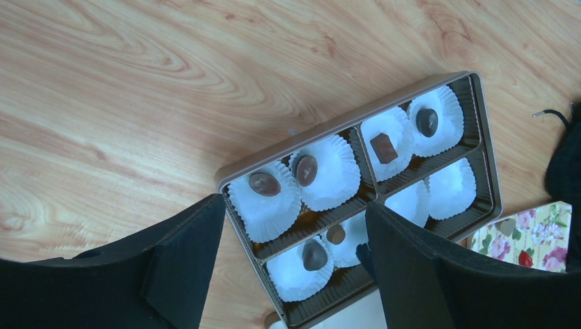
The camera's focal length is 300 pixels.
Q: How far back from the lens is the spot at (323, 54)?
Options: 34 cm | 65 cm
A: 34 cm
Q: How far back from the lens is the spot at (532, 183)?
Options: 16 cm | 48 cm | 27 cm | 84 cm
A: 48 cm
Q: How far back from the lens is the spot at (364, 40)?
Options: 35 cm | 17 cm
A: 35 cm
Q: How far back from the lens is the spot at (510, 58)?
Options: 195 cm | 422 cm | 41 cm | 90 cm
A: 41 cm
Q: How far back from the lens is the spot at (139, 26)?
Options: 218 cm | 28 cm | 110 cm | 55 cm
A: 28 cm
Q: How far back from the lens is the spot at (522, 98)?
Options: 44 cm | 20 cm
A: 44 cm
